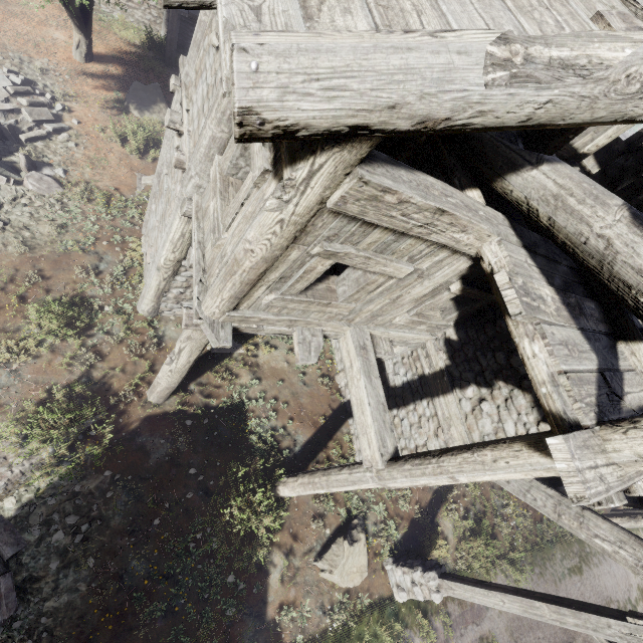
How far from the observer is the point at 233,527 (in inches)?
266

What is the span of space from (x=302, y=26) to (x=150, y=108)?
1314 cm

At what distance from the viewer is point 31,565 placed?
5.58m

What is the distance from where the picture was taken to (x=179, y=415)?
7328mm

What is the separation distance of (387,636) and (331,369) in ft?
19.7

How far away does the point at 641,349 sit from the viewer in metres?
4.20

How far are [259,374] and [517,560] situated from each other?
30.1 feet

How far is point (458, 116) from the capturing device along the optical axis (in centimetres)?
206

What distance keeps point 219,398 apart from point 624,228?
7.79 meters

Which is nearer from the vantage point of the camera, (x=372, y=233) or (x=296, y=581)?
(x=372, y=233)

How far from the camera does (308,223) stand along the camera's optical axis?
2996 millimetres

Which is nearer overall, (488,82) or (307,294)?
(488,82)

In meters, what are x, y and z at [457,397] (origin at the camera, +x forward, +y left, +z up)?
(6.34, -2.69, -1.50)

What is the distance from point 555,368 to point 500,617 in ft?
30.0

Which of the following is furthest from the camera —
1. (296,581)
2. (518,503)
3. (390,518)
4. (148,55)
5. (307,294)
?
(148,55)

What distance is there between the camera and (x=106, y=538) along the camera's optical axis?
19.9 feet

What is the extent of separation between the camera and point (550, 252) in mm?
4367

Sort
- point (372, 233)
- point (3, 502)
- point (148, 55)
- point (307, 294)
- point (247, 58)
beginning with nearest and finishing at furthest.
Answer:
1. point (247, 58)
2. point (372, 233)
3. point (307, 294)
4. point (3, 502)
5. point (148, 55)

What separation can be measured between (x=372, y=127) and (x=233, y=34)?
0.93m

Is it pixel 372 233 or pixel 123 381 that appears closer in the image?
pixel 372 233

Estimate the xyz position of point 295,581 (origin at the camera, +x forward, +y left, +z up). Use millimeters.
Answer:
(6809, 543, -5500)

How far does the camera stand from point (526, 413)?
531 cm

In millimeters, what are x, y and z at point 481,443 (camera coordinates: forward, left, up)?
(3771, -1880, -1432)
